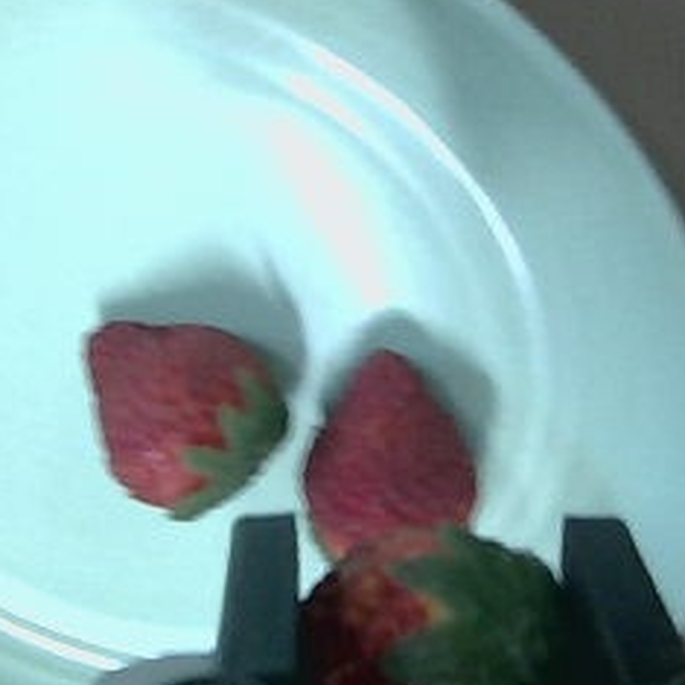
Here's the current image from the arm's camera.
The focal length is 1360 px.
The true width of the strawberry @ (188, 400) is 3 centimeters.
